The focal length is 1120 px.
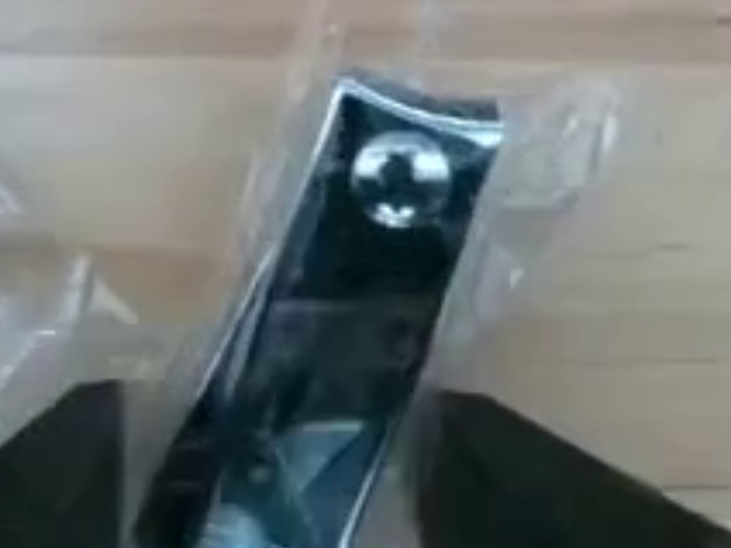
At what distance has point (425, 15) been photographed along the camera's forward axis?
10.0 centimetres

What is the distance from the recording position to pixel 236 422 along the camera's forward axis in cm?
9.5

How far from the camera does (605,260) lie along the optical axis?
0.105 m

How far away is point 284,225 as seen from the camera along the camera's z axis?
0.095 metres

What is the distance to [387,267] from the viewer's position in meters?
0.093

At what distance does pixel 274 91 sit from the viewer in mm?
98

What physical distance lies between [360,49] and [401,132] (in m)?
0.011

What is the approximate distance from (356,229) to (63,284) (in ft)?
0.083

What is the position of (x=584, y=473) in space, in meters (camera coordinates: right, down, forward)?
(0.016, 0.015, 0.088)

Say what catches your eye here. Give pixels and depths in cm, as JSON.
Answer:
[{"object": "silvery nail clipper", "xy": [277, 418], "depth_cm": 9.5}]

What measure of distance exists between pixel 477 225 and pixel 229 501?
0.107 feet

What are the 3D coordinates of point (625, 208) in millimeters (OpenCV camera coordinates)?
(22, -6, 105)

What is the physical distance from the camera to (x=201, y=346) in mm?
96

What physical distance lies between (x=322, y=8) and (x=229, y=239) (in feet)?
0.072

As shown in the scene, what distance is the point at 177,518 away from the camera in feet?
0.315
